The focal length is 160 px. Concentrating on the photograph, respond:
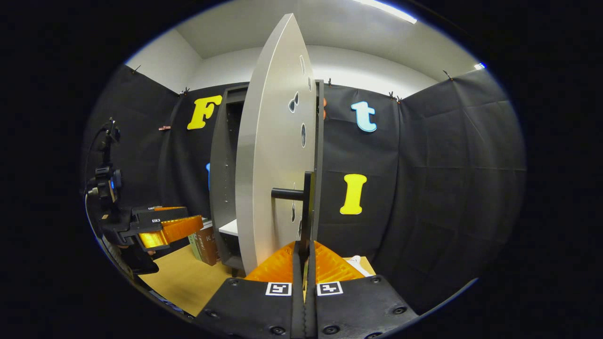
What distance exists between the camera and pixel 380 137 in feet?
3.011

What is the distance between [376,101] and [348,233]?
110.0 cm

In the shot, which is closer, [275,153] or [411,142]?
[275,153]

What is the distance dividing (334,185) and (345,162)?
174 millimetres

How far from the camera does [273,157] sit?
13.9 cm

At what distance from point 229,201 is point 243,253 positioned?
0.502 meters

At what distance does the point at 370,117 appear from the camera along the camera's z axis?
0.917m

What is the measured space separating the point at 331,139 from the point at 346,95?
411 mm

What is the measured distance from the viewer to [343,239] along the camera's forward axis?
3.028 feet

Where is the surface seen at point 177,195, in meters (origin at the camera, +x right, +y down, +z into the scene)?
(-0.926, 0.188, 0.823)

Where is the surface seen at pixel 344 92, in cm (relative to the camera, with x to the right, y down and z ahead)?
(30.0, -65.7, 91.5)

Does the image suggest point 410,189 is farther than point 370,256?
No

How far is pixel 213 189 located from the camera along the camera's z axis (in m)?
0.447

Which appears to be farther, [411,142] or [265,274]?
[411,142]

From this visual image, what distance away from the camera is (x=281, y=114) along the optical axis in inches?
6.06

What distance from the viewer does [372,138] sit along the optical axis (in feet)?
3.005

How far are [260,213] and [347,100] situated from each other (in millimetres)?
1062

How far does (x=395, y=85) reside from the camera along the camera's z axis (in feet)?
3.070

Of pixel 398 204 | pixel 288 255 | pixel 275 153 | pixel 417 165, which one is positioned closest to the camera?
pixel 288 255

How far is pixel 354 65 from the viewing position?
3.092 feet

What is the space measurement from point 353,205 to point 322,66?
4.071ft

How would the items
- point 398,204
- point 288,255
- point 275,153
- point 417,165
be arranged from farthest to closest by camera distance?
point 398,204 → point 417,165 → point 275,153 → point 288,255

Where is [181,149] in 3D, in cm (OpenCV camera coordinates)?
(-87.6, -19.5, 82.4)
